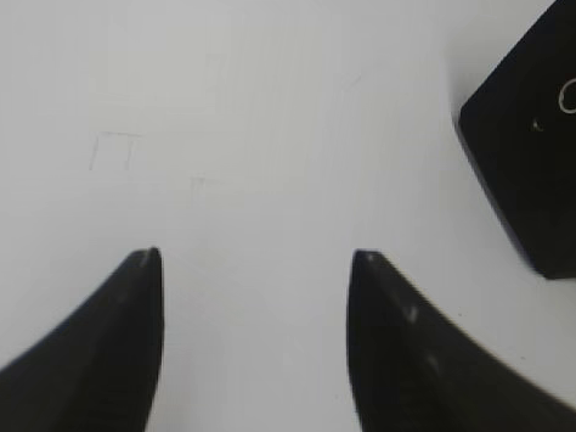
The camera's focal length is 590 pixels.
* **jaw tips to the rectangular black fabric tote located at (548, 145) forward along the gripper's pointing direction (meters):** 0.247
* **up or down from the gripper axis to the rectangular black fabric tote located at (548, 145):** down
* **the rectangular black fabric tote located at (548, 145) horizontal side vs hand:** right
